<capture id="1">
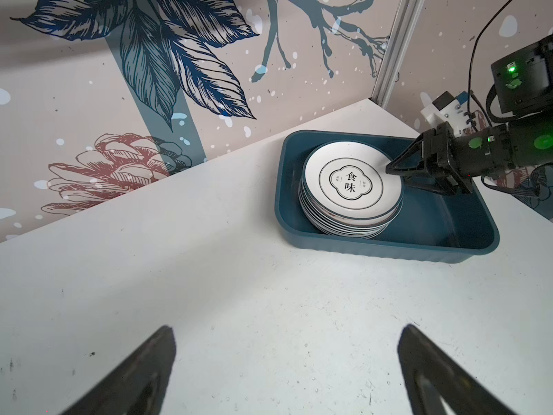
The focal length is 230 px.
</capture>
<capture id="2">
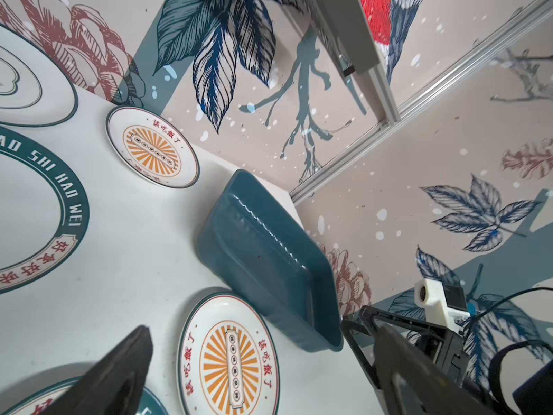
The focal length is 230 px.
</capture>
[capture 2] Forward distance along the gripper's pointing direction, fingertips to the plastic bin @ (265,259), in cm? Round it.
about 35 cm
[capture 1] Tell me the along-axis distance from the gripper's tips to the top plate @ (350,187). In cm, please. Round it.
about 34 cm
